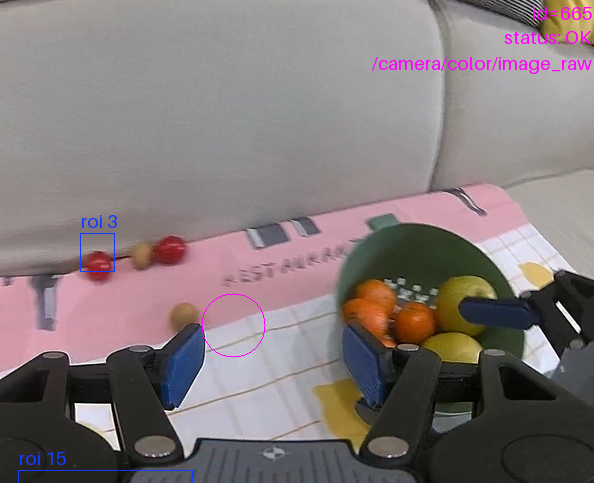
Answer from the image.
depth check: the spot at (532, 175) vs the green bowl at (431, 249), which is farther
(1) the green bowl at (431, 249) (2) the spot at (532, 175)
2
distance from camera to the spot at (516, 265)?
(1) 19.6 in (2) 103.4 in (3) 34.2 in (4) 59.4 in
1
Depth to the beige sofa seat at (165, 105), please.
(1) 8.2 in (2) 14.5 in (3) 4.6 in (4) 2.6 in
2
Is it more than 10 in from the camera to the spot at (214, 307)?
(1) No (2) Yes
2
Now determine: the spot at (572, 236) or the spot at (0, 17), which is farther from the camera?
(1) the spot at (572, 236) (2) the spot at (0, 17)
1
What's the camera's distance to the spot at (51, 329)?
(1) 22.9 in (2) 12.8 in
2
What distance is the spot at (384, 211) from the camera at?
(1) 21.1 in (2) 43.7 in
1
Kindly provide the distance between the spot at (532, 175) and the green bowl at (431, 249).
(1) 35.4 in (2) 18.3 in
2
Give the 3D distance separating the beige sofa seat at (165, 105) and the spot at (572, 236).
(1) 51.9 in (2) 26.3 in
2
